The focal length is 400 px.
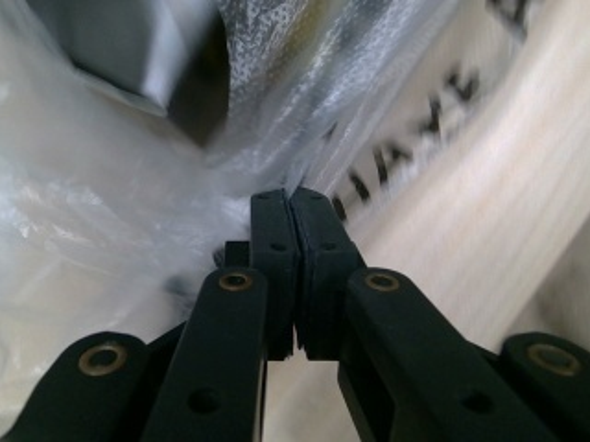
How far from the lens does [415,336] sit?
6.3 cm

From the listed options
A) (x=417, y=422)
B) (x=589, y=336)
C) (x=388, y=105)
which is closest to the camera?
(x=417, y=422)

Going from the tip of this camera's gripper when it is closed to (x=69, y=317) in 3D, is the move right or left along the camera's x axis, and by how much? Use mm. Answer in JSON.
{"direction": "left", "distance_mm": 81}

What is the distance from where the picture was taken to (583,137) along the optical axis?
136mm

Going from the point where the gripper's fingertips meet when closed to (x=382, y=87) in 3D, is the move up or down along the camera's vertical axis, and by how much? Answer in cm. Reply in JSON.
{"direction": "up", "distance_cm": 4.7}

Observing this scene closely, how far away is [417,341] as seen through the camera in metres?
0.06

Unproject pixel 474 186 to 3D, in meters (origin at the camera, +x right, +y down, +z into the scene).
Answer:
(0.058, -0.011, 0.136)

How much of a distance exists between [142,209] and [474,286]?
115 mm

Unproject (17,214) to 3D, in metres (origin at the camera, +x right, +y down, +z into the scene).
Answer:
(-0.099, -0.002, 0.133)

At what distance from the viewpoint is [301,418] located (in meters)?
0.14

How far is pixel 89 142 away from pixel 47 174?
1.9 centimetres

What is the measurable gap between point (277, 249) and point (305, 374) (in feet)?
0.23

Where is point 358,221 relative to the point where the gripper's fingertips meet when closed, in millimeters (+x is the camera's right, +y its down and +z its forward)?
(21, -7, 20)

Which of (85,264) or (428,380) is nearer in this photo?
(428,380)

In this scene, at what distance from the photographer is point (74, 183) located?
135 mm

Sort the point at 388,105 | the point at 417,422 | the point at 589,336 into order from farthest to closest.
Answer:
the point at 589,336
the point at 388,105
the point at 417,422

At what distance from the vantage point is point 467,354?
60mm

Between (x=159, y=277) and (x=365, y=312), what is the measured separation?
0.09 metres

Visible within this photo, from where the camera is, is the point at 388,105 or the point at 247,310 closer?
the point at 247,310

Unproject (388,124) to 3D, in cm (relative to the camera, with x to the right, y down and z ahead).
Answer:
(2.8, -2.9, 12.3)

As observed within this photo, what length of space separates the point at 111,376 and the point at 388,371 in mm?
41

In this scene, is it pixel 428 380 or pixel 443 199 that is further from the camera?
pixel 443 199

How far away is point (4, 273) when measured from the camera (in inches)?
5.29

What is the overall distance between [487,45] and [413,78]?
34mm

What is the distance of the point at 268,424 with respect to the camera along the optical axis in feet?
0.45

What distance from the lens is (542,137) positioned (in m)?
0.14

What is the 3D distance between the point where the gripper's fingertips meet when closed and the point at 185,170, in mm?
49
